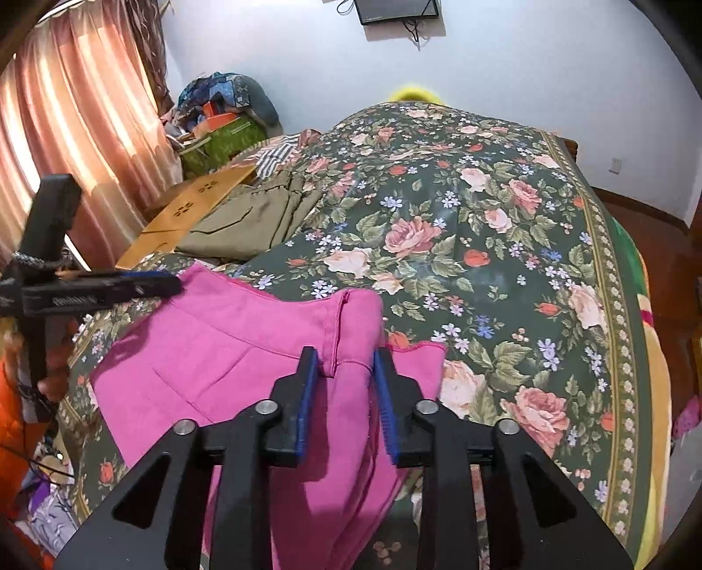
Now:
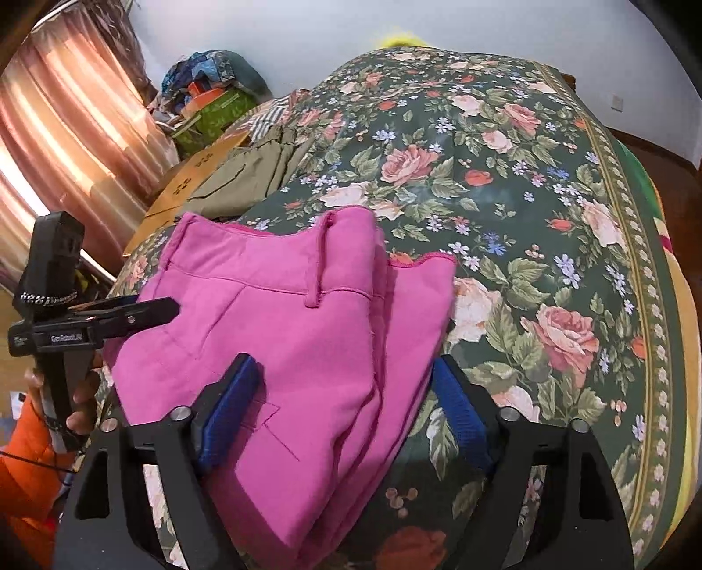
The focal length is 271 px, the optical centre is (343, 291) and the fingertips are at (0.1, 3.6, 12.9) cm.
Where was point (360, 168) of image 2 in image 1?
[365, 233]
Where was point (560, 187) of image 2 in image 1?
[551, 270]
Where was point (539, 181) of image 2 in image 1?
[533, 263]
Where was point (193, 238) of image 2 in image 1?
[200, 288]
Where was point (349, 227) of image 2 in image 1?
[360, 309]
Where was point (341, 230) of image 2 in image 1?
[354, 310]
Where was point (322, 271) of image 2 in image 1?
[337, 346]
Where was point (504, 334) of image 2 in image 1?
[484, 415]
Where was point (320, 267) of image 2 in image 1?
[336, 343]
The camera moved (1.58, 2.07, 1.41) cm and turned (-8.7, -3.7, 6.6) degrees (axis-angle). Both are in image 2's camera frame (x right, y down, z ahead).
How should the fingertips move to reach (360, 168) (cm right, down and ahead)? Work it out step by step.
Match in image 1: (365, 233)
Lens distortion: too large to triangulate
Estimated depth ≈ 28.6 cm
Right of the camera ≈ 1.9 cm
Down from the camera ≈ -14.0 cm
Offset = (right, down, depth) - fingertips = (1.9, -14.0, 28.6) - (0.1, 3.6, 12.9) = (1.8, -17.6, 15.7) cm
Is that point where the fingertips would close? no
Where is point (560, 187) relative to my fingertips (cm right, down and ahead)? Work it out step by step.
Match in image 1: (551, 270)
Lens distortion: too large to triangulate
Estimated depth ≈ 18.5 cm
Right of the camera ≈ 21.0 cm
Down from the camera ≈ -10.0 cm
Offset = (right, down, depth) - fingertips = (21.0, -10.0, 18.5) - (0.1, 3.6, 12.9) = (20.9, -13.6, 5.6) cm
Is that point where the fingertips would close? no
